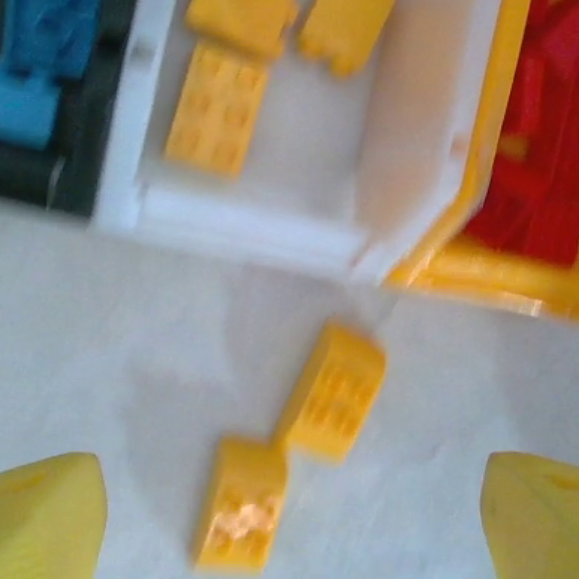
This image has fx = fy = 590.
### Sweeping across the picture rightward, which of the yellow brick at 243,5 or the yellow lego at 343,27 gets touched last?
the yellow lego

### If I put my fingers on the left side of the yellow brick at 243,5, from the camera's view, are they between the yellow brick at 243,5 and the yellow lego at 343,27?
no

